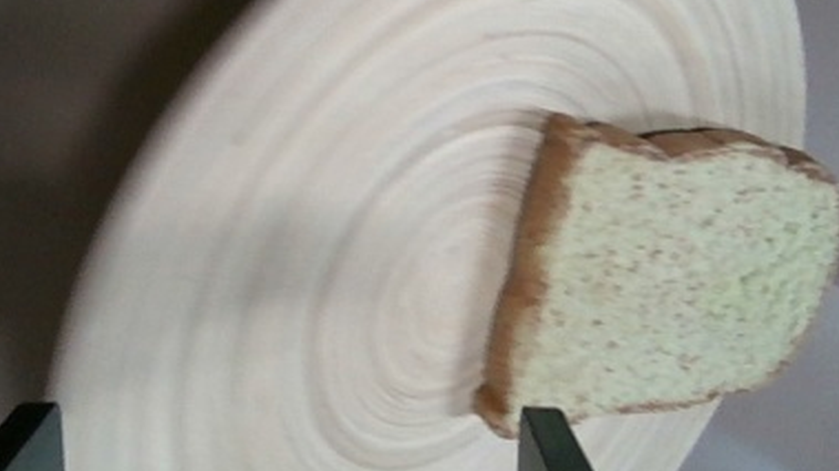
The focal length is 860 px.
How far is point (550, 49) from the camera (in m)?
0.272
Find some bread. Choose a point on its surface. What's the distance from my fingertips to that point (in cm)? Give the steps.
Where the fingertips would meet: pixel (289, 464), depth: about 16.4 cm
Bread: pixel (678, 250), depth: about 31.1 cm
Forward = object depth - fingertip depth = 31.1 - 16.4 = 14.7 cm
Right of the fingertips: about 13.2 cm
Down from the fingertips: about -2.2 cm
Straight-line distance = sqrt(forward^2 + right^2 + down^2) = sqrt(14.7^2 + 13.2^2 + (-2.2)^2) = 19.9 cm
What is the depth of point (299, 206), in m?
0.231
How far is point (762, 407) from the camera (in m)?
0.535
